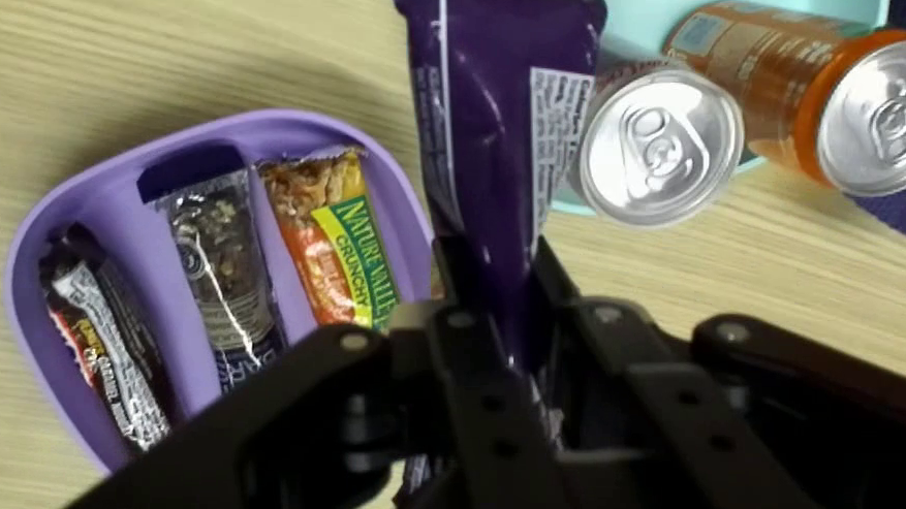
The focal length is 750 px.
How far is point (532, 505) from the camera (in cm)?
7.8
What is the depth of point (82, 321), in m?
0.336
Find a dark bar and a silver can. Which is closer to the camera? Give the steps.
Dark bar: pixel (106, 338), depth ≈ 33.9 cm
Silver can: pixel (657, 147), depth ≈ 24.4 cm
Depths: 24.4 < 33.9
Closer to the camera: silver can
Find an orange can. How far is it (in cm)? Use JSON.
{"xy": [802, 90], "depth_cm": 25.4}
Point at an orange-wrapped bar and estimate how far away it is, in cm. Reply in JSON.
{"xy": [334, 246], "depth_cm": 32.5}
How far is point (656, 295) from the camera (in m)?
0.390
